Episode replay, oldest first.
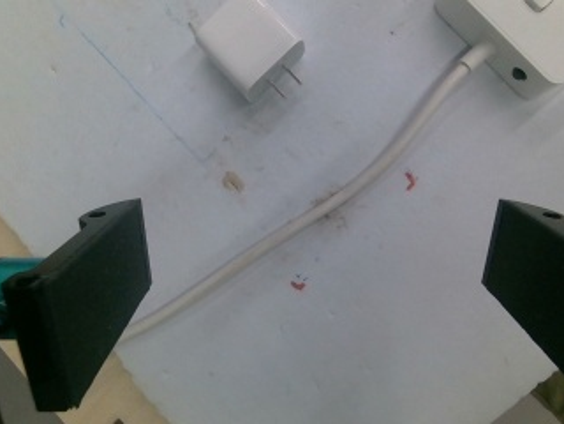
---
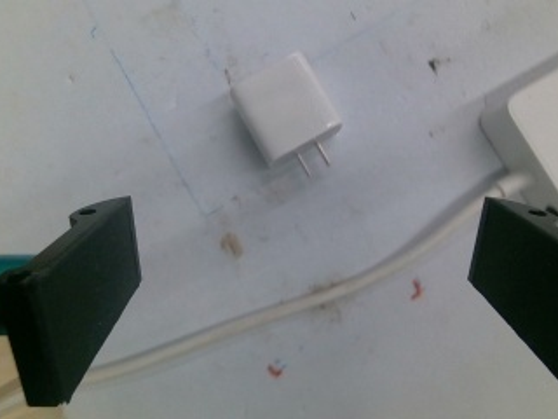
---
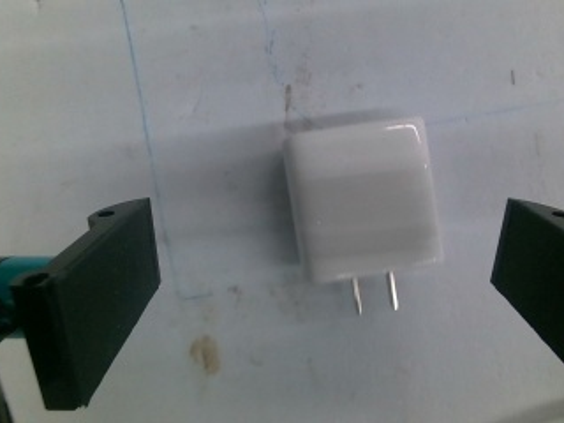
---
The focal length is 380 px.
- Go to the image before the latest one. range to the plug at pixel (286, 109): 8.2in
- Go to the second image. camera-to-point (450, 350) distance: 8.6in
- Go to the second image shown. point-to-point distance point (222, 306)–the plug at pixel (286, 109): 4.8in
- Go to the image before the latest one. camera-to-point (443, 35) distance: 9.2in
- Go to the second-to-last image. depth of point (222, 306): 8.9in
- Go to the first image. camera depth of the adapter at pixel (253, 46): 8.7in
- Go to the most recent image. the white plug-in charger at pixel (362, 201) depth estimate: 5.2in
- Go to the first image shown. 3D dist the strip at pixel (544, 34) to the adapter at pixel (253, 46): 6.2in
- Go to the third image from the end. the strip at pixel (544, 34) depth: 7.9in
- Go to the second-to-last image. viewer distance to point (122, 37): 9.6in
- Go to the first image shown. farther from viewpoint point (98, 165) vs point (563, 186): Point (98, 165)
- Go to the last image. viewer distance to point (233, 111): 5.8in
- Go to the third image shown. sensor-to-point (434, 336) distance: 5.8in
